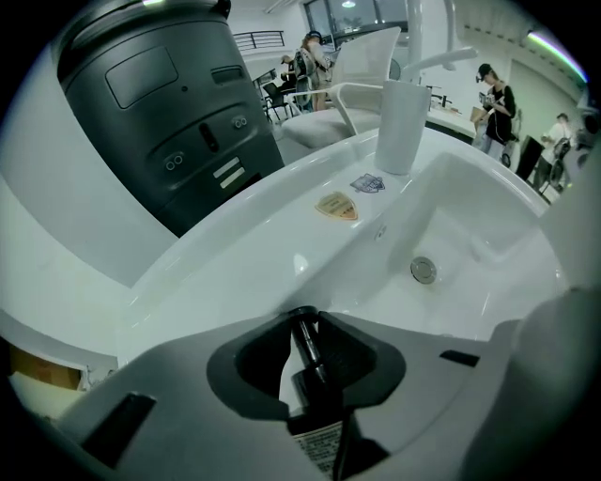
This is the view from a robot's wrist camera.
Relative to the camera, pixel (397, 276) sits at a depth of 231 mm.
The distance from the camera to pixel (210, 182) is 362 mm.
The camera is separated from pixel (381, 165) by 162 mm.
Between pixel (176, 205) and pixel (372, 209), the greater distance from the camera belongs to pixel (176, 205).
